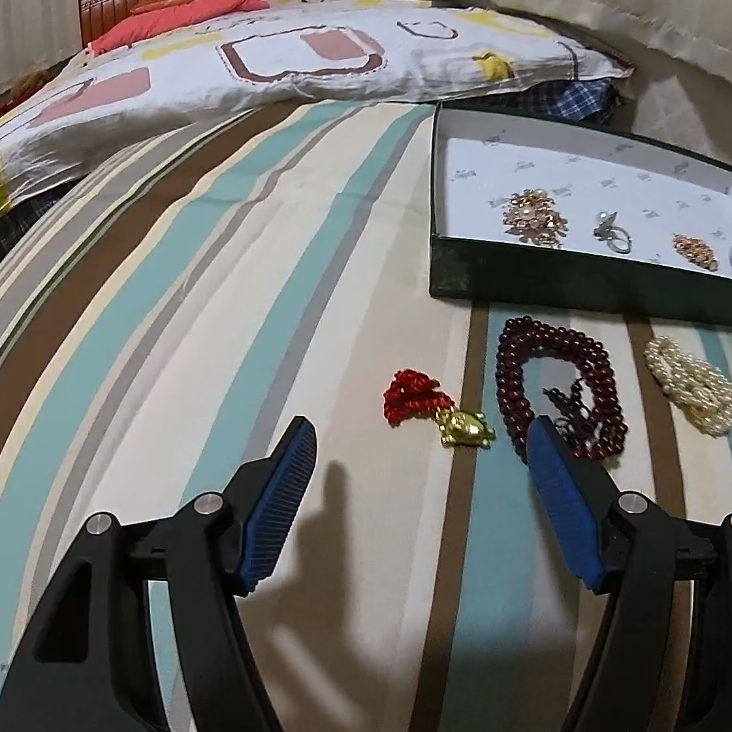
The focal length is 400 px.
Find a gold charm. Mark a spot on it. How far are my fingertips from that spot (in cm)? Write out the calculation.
Where the fingertips would meet: pixel (422, 428), depth ≈ 13.1 cm
Gold charm: pixel (460, 428), depth ≈ 14.1 cm
Forward = object depth − fingertip depth = 14.1 − 13.1 = 1.0 cm
Right of the fingertips ≈ 1.4 cm
Down from the fingertips ≈ 0.3 cm
Total distance = √(forward² + right² + down²) = √(1.0² + 1.4² + 0.3²) = 1.7 cm
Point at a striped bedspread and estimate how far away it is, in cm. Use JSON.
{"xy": [232, 281], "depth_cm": 19.0}
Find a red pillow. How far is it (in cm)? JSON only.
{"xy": [155, 27], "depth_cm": 112.1}
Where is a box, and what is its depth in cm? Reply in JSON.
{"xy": [663, 192], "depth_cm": 30.2}
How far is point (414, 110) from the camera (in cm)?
41.7
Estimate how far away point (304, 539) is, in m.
0.114
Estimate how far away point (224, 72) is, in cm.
43.3
